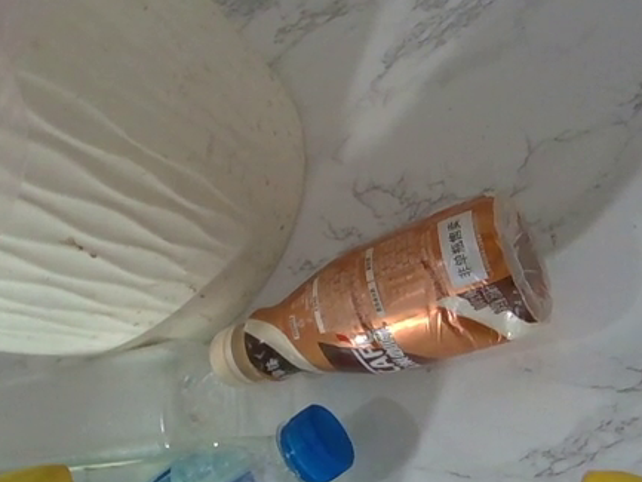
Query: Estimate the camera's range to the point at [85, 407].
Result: About 29.9 cm
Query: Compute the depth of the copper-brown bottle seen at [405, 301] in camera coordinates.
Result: About 22.4 cm
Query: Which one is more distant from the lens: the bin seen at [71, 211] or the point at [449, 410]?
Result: The point at [449, 410]
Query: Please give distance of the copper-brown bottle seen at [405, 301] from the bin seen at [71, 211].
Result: About 12.9 cm
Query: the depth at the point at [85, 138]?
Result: About 20.8 cm
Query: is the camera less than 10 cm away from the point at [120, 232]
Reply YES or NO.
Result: NO
